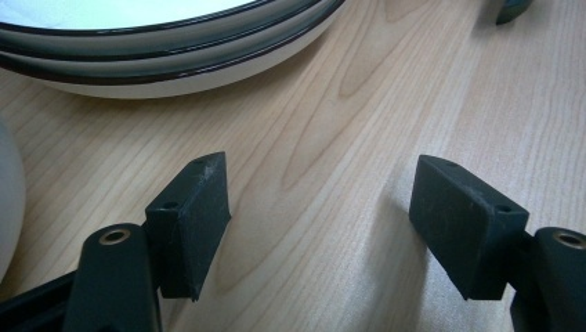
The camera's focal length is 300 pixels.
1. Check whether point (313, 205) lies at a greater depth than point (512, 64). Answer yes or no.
No
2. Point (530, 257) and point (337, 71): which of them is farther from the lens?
point (337, 71)
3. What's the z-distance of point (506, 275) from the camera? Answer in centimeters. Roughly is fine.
6
